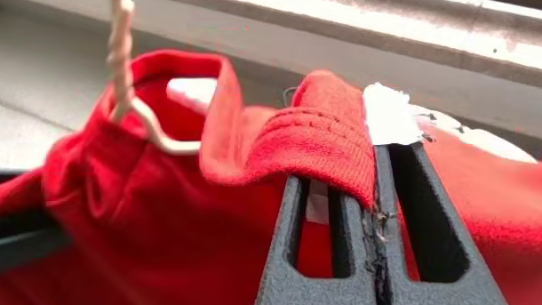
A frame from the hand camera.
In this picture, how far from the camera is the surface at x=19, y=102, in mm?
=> 1402 mm
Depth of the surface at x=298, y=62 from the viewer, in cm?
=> 109 cm
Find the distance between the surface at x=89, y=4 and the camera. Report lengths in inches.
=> 52 in
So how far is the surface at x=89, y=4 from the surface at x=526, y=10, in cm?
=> 94 cm
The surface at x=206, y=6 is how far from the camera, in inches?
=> 42 in
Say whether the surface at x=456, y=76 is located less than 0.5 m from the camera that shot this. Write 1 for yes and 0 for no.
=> 0
